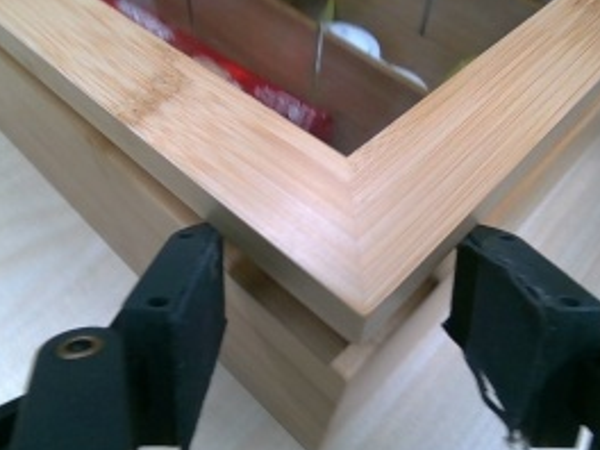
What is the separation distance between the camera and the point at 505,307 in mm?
81

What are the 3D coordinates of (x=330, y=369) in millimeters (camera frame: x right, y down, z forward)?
(5, 25, 84)

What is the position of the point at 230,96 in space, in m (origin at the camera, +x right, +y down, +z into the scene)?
(-0.014, -0.026, 0.100)

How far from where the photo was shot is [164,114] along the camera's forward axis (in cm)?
9.7

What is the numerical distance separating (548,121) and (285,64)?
0.343ft

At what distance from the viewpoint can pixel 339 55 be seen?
15.8 cm

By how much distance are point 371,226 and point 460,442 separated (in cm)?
11.1

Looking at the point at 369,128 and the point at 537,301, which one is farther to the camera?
the point at 369,128

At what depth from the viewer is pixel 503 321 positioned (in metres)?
0.082

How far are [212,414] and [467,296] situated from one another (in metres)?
0.101

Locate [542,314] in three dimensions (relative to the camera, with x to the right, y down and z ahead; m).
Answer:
(0.035, 0.013, 0.071)

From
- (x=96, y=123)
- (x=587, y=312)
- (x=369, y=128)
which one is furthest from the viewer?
(x=369, y=128)

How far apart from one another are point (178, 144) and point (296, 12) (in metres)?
0.092

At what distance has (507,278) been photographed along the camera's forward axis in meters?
0.080

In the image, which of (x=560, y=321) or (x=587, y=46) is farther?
(x=587, y=46)

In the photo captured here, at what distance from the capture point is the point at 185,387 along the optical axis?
0.076m

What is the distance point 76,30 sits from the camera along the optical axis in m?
0.117

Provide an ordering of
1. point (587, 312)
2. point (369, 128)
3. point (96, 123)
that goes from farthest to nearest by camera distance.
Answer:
point (369, 128) > point (96, 123) > point (587, 312)

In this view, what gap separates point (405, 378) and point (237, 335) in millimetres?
75

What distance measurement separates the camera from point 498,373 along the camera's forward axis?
8.3cm

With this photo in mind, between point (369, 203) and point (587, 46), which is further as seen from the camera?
point (587, 46)

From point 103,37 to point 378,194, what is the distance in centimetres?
7.6

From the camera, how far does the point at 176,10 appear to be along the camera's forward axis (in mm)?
209
